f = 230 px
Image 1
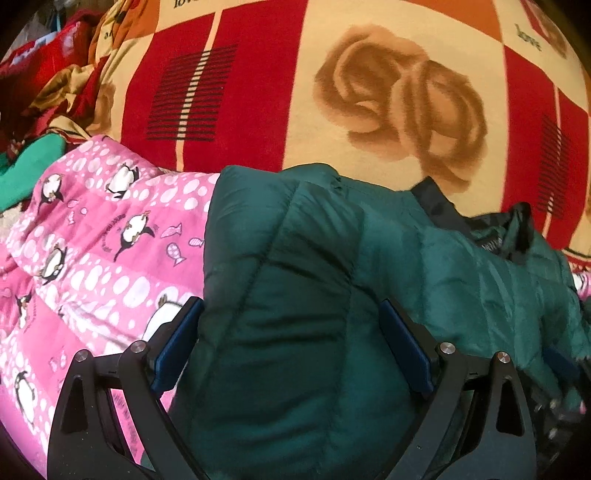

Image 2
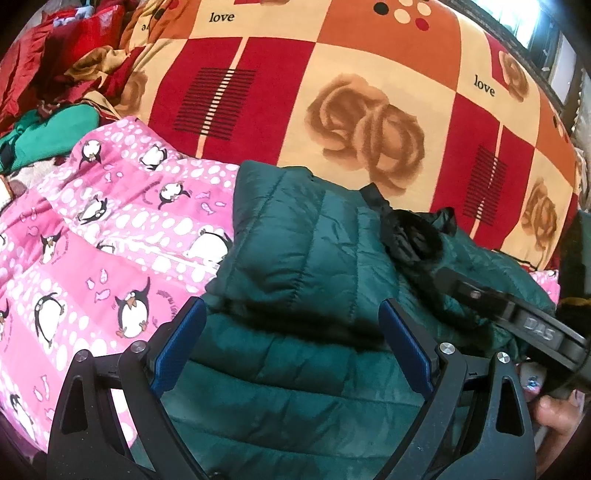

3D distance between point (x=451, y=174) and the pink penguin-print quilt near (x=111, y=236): 19.9 in
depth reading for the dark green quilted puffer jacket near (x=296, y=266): 6.7 in
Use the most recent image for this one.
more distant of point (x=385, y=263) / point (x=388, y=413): point (x=385, y=263)
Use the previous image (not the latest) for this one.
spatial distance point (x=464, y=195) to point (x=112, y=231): 14.6 in
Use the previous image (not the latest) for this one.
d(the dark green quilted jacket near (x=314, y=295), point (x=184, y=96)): 11.3 in
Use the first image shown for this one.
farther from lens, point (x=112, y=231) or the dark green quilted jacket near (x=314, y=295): point (x=112, y=231)
